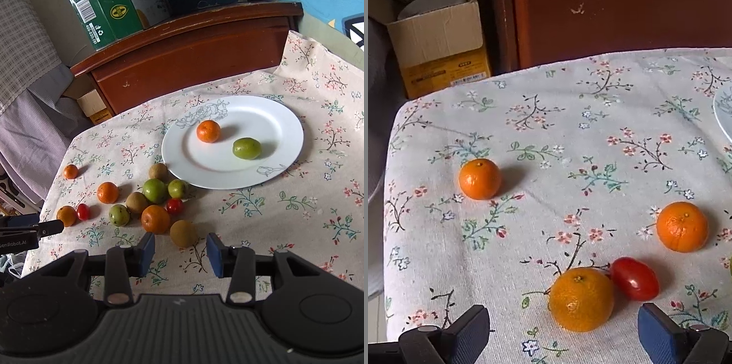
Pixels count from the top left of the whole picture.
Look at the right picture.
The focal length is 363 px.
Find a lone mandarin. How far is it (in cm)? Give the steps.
Pixel: (480, 179)
Opposite edges: (457, 179), (502, 179)
Apparent span = 502 - 457 = 45 px
Real span ~ 3.2 cm
Distance = focal length * real span / apparent span = 363 * 3.2 / 45 = 25.8 cm
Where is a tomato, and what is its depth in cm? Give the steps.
Pixel: (635, 276)
Opposite edges: (616, 260), (654, 298)
Apparent span = sqrt((654 - 616)**2 + (298 - 260)**2) = 54 px
Real span ~ 3.1 cm
Distance = focal length * real span / apparent span = 363 * 3.1 / 54 = 20.8 cm
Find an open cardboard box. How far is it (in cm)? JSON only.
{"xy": [438, 35], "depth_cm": 41.3}
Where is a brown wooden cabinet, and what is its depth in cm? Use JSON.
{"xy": [652, 2], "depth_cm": 33.8}
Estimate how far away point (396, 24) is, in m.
0.386
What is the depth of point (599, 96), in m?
0.337
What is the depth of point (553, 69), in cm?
36.2
